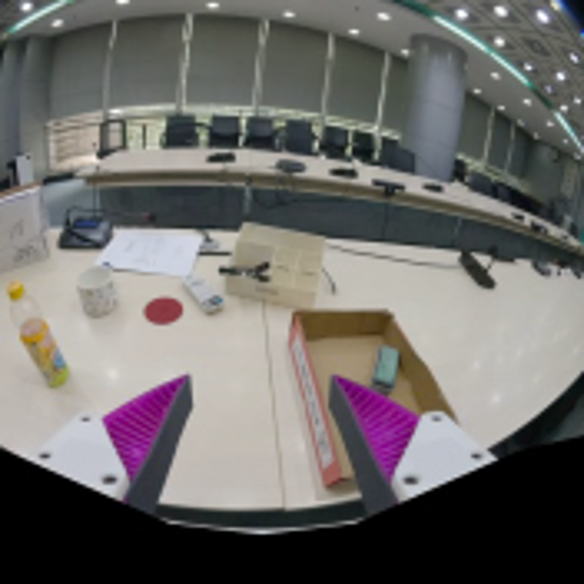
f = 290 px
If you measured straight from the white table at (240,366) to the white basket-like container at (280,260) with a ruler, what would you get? That's roughly 307 mm.
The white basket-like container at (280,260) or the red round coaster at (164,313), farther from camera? Farther: the white basket-like container
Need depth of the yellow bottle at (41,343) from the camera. Maybe 320 mm.
